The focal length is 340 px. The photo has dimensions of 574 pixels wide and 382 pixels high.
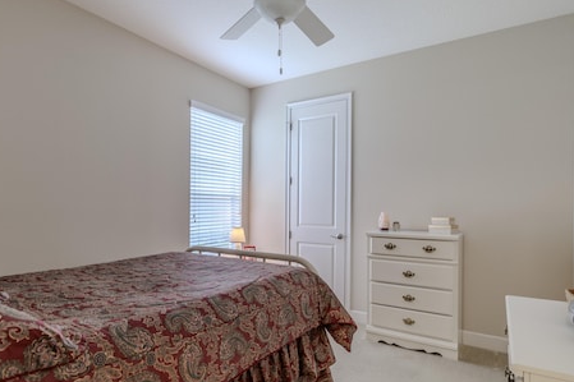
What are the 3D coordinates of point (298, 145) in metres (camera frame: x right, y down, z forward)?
(0.12, -0.53, 4.04)

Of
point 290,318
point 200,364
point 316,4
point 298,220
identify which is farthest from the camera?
point 298,220

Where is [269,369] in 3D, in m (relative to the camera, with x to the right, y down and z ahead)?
(-0.09, 0.90, 1.65)

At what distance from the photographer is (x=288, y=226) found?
13.3 feet

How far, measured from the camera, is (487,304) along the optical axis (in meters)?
3.00

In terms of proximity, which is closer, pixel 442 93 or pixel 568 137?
pixel 568 137

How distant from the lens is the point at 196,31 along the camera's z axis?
9.74 feet

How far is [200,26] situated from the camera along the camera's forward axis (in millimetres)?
2881

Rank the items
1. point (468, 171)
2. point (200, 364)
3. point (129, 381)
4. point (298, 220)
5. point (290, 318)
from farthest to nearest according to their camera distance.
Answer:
point (298, 220) > point (468, 171) > point (290, 318) > point (200, 364) > point (129, 381)

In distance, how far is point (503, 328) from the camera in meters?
2.93

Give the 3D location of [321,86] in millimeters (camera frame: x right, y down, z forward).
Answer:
(377, -1167, 3938)

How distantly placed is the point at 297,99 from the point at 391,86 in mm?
1084

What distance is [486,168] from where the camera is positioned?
10.1ft

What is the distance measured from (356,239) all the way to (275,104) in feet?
6.24

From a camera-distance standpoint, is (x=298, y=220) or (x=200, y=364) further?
(x=298, y=220)

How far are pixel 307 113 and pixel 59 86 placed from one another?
8.04 ft

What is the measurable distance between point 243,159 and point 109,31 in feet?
6.53

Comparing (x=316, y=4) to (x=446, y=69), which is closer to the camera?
(x=316, y=4)

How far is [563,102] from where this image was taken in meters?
2.83

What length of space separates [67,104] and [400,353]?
3308 mm

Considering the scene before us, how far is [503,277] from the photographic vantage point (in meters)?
2.96

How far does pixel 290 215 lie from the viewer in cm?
406

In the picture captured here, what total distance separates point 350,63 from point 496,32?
1.28m
